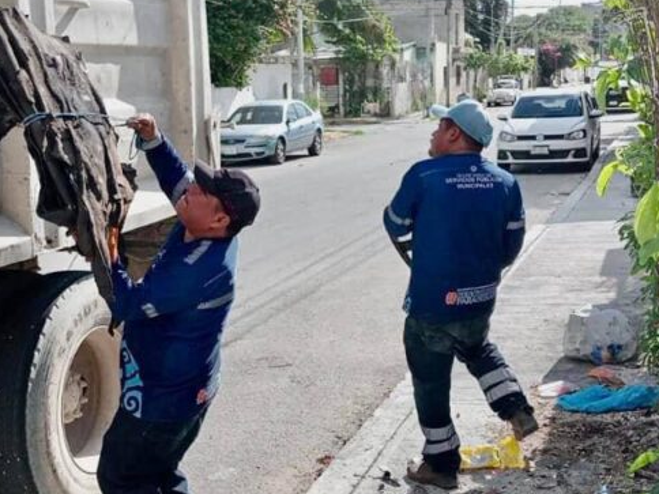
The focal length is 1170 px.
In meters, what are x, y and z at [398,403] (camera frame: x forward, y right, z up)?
(6.42, 0.37, -0.86)

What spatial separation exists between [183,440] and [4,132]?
118 cm

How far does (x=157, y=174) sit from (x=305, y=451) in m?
2.15

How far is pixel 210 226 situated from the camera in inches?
147

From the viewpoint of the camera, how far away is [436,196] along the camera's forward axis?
16.3 ft

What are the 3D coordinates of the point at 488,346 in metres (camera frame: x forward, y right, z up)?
(5.28, 0.70, -0.44)

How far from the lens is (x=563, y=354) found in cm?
740

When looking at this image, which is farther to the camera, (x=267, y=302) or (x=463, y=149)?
(x=267, y=302)

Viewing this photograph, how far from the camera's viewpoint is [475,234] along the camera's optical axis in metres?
4.98

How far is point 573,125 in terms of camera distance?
21092 millimetres

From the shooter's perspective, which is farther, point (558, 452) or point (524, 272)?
point (524, 272)

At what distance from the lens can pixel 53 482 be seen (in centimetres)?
439

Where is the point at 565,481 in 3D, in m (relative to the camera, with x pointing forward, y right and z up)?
(5.13, 1.01, -1.01)

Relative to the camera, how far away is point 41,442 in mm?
4302

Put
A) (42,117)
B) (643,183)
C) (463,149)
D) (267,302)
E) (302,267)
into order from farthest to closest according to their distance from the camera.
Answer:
(302,267), (267,302), (643,183), (463,149), (42,117)

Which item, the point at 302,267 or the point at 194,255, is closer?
the point at 194,255

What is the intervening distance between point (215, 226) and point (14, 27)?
0.90 meters

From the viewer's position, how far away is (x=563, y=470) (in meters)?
5.26

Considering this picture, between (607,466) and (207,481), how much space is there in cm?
181

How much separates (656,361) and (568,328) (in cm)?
140

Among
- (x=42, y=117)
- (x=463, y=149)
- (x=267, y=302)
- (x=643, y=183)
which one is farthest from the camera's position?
(x=267, y=302)

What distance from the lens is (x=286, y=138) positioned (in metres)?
25.0

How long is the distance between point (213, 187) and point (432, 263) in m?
1.48
